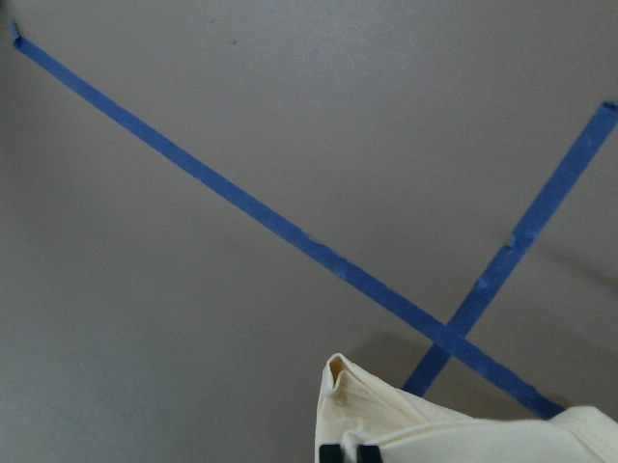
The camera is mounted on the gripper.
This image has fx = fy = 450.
**Please give distance of the surface at (78,41) from the surface at (374,239). Use m. Answer in a sentence.**
They're about 0.242 m apart.

**Give me the depth of the surface at (98,241). Use m. Tell me briefly.**
Roughly 0.291 m from the viewpoint.

**Camera-to-surface at (78,41) range, in m? Answer in a sentence.**
The depth is 0.300 m.

